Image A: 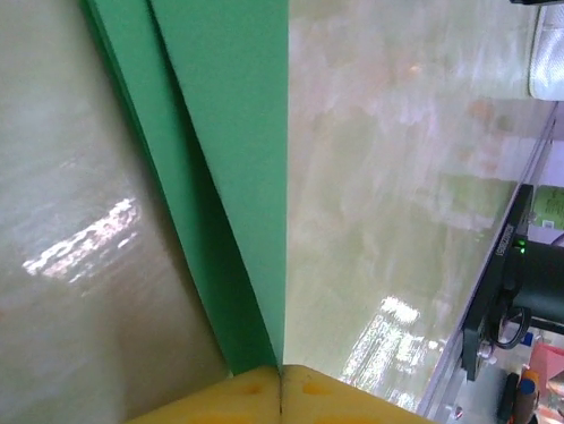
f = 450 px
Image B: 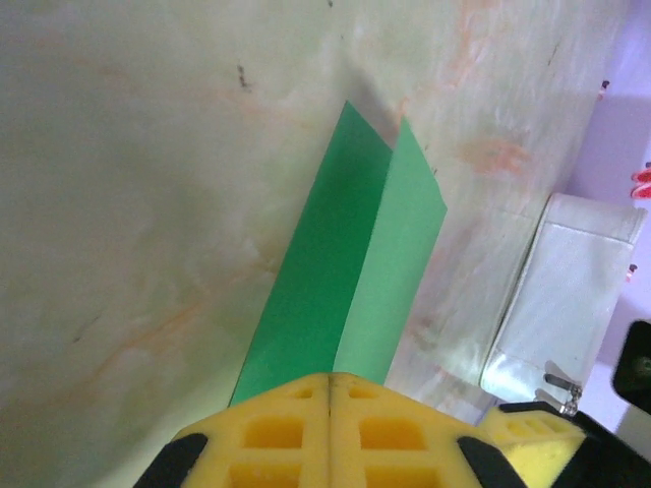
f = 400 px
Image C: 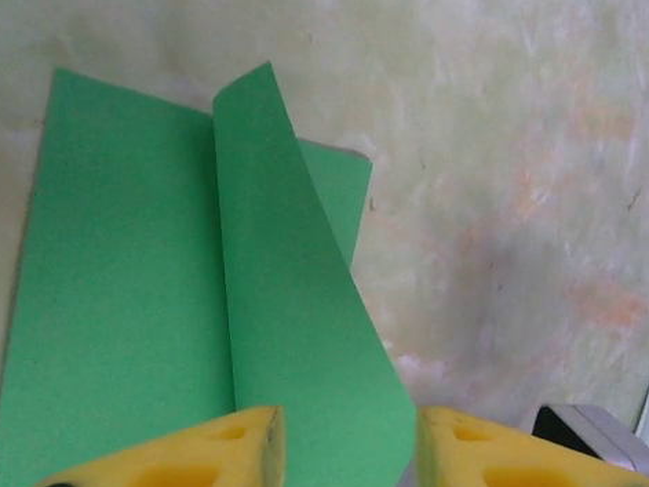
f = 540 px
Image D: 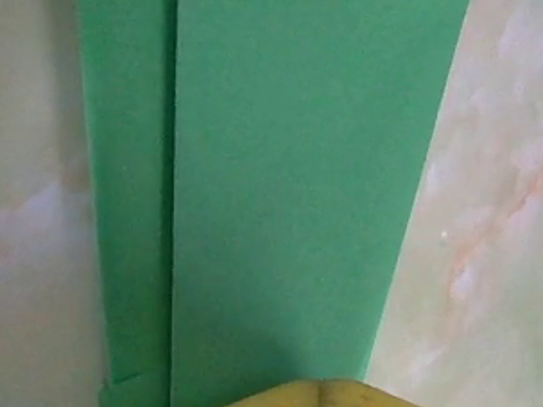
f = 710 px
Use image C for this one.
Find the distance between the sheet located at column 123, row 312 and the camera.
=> 13.1 cm
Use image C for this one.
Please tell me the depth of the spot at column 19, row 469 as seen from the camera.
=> 12.2 cm
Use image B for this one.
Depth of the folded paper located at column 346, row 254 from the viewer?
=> 11.5 cm
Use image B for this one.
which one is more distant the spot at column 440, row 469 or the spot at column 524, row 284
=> the spot at column 524, row 284
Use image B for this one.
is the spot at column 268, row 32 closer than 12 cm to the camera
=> yes
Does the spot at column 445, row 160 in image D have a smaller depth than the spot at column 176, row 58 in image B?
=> no
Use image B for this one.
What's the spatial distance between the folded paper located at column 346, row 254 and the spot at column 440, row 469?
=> 6.7 cm
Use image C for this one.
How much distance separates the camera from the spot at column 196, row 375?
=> 14.8 cm
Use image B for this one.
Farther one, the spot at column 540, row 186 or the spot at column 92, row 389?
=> the spot at column 540, row 186
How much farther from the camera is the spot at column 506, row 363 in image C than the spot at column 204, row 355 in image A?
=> 19.7 cm
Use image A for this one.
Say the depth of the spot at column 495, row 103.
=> 26.1 cm
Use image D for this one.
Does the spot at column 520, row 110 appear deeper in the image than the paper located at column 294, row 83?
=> yes
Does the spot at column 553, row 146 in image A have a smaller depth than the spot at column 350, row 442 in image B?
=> no
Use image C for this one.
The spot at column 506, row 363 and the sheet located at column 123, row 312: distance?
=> 21.1 cm
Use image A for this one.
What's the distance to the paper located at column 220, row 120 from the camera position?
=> 6.8 cm
